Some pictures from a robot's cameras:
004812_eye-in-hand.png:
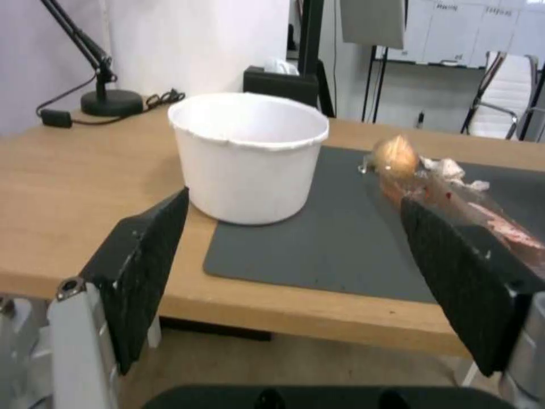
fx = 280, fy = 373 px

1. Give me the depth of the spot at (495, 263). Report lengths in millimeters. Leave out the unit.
83
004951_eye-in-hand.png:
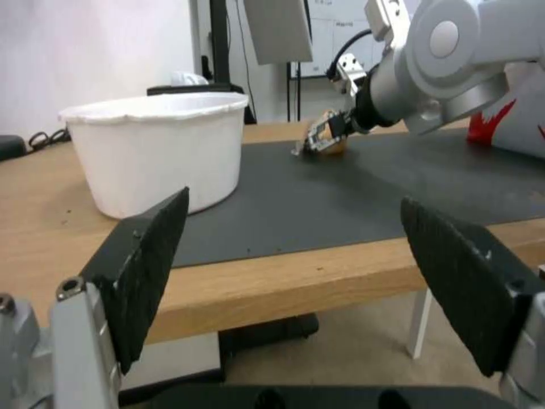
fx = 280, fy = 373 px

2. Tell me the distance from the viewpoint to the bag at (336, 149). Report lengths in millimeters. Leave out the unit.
515
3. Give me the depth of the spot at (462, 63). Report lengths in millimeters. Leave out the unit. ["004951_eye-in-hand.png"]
258
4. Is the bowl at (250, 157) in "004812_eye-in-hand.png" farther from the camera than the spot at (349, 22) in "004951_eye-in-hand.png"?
No
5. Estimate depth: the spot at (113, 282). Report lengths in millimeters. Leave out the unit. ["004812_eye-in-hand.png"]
76
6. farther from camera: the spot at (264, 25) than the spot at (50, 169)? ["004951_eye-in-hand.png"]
Yes
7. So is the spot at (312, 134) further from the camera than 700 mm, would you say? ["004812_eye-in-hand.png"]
No
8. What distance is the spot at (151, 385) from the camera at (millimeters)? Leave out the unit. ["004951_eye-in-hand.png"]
1028
